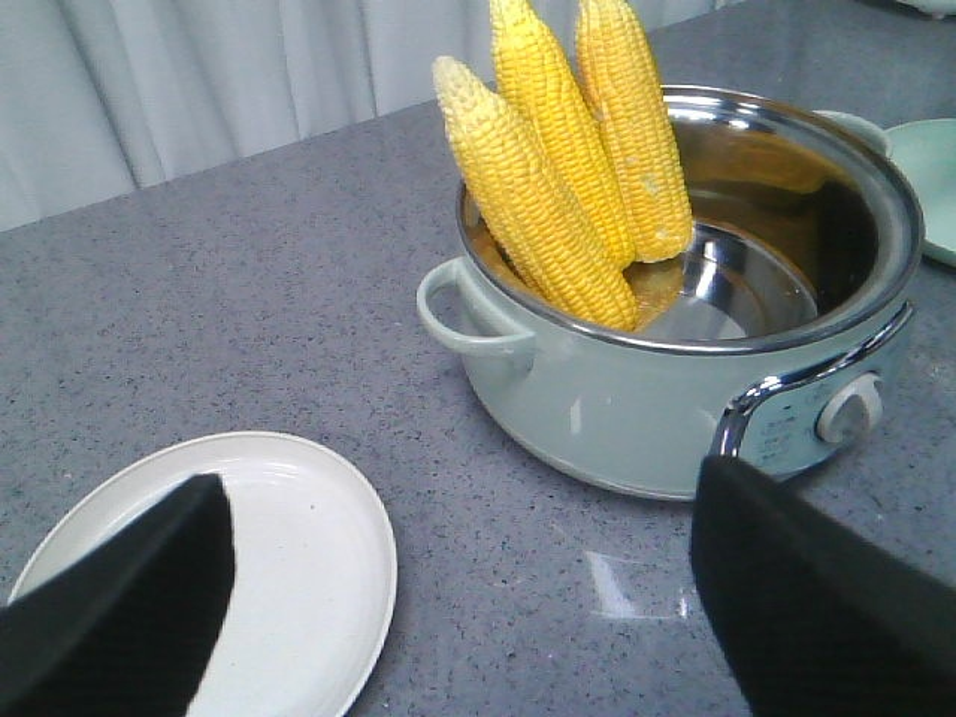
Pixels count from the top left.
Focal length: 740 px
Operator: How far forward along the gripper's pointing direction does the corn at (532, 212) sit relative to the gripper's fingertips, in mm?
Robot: 275 mm.
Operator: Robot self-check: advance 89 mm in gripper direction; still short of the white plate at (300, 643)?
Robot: Yes.
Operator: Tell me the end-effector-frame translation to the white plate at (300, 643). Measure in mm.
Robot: 79 mm left; 210 mm down; 184 mm forward.
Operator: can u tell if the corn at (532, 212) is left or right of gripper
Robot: Right.
